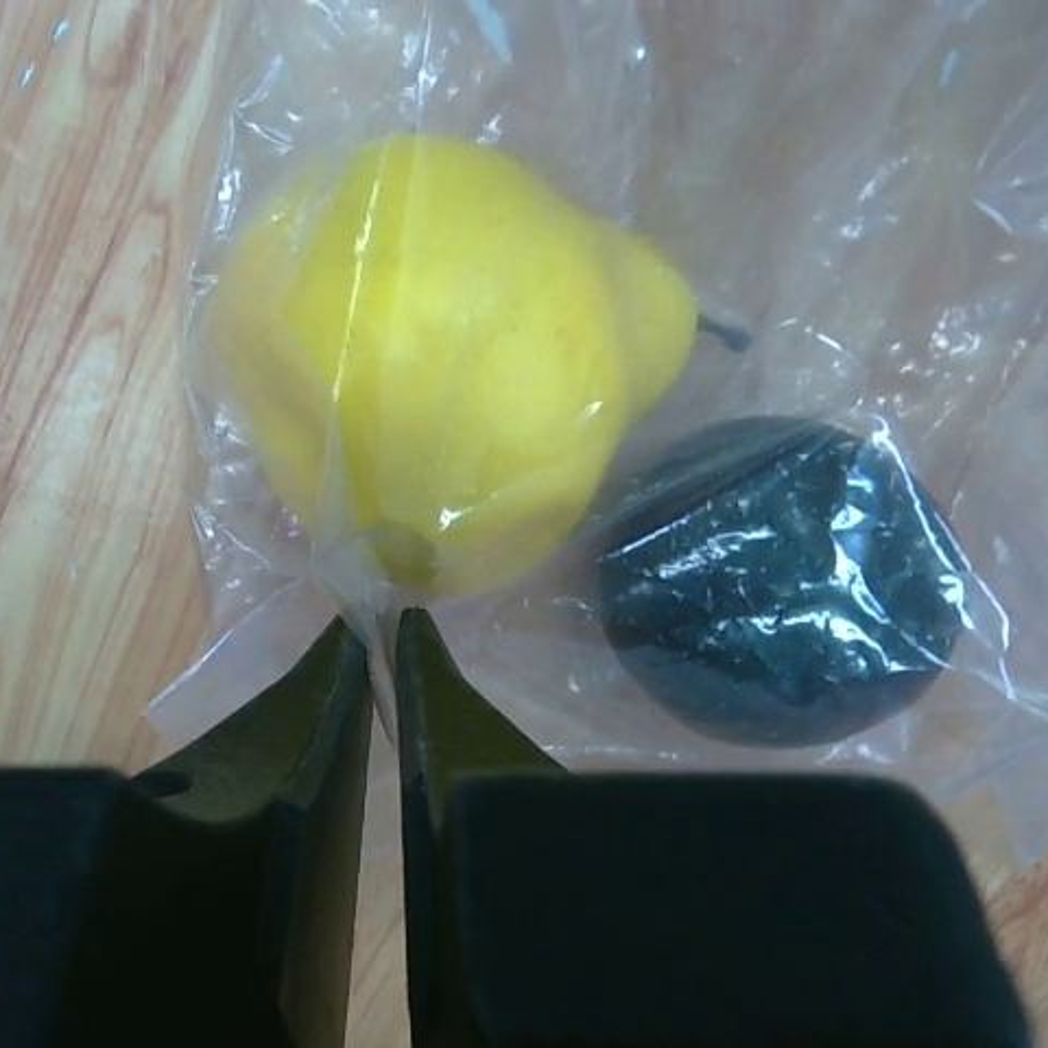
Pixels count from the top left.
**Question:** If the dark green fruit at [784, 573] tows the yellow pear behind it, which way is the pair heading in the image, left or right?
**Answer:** right

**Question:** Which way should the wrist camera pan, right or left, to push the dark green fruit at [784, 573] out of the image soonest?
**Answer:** left

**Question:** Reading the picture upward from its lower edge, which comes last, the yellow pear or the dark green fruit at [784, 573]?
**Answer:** the yellow pear

